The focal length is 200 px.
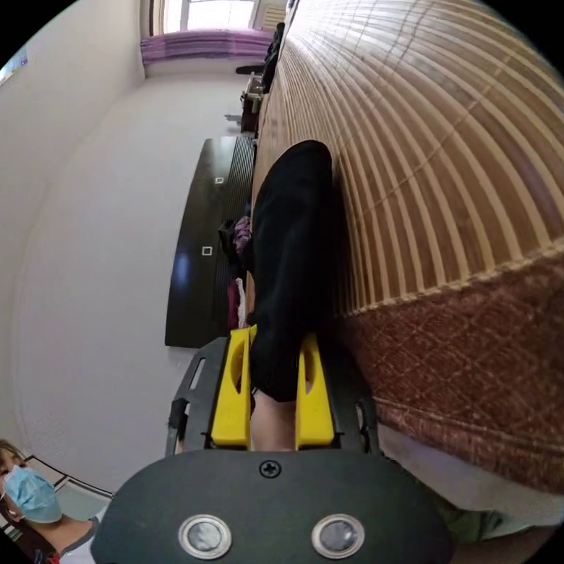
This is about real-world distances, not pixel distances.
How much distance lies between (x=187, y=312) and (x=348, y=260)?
1.555m

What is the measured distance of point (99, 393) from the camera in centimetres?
111.9

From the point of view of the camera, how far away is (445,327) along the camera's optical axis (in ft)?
0.221

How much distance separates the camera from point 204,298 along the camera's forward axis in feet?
4.950

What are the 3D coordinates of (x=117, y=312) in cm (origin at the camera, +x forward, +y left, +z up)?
(135.2, 137.1, -21.8)

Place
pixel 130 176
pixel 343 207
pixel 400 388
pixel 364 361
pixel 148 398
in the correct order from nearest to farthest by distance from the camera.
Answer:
pixel 400 388
pixel 364 361
pixel 343 207
pixel 148 398
pixel 130 176

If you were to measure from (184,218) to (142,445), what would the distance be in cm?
202.9

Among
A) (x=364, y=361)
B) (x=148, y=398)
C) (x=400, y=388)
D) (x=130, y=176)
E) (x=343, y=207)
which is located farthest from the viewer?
(x=130, y=176)

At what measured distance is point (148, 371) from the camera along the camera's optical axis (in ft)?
4.272

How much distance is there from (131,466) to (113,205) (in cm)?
250.4

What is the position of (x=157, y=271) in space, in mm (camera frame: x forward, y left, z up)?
(1511, 1024, 109)

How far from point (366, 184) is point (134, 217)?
2122mm

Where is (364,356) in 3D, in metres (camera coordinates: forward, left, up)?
(0.116, -0.052, -0.045)

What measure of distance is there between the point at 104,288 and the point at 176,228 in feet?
2.765

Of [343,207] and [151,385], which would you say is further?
[151,385]

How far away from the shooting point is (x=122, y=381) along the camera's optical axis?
4.002 ft

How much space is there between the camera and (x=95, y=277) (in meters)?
1.364

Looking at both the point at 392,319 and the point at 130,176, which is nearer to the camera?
the point at 392,319

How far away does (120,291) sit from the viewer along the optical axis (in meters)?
1.401

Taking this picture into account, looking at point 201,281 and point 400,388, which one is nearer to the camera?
point 400,388

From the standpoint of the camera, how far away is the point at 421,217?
84 mm

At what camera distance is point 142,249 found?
152.9 centimetres

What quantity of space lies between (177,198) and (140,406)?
1.870m
